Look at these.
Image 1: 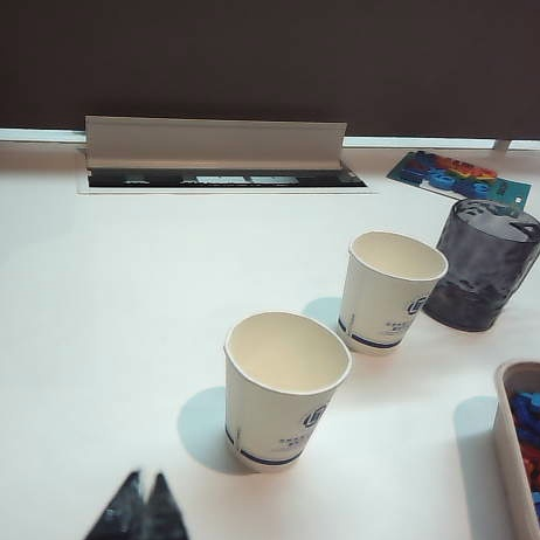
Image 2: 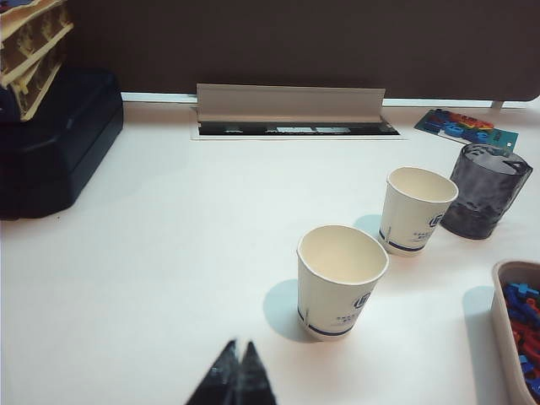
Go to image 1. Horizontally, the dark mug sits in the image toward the right.
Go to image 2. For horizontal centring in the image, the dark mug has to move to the left.
